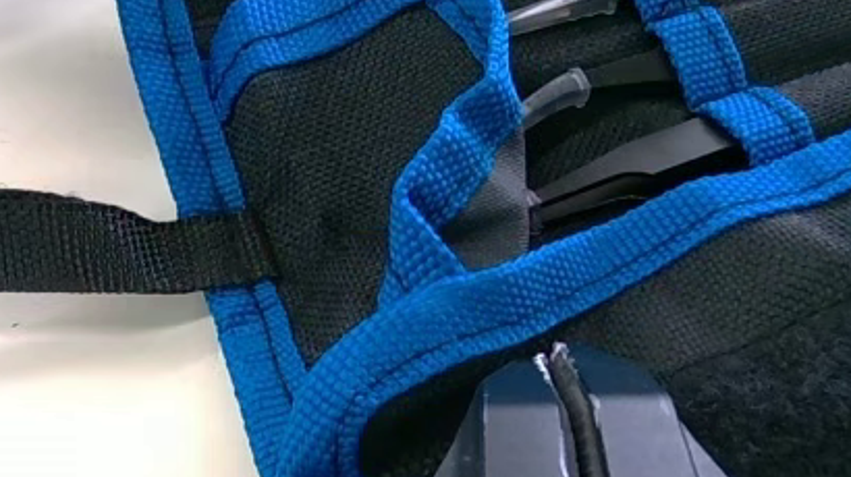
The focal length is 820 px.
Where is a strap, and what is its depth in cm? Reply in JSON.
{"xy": [21, 241], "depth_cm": 12.2}
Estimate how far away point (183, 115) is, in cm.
13.5
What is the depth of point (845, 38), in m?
0.139
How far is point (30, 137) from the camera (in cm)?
15.3
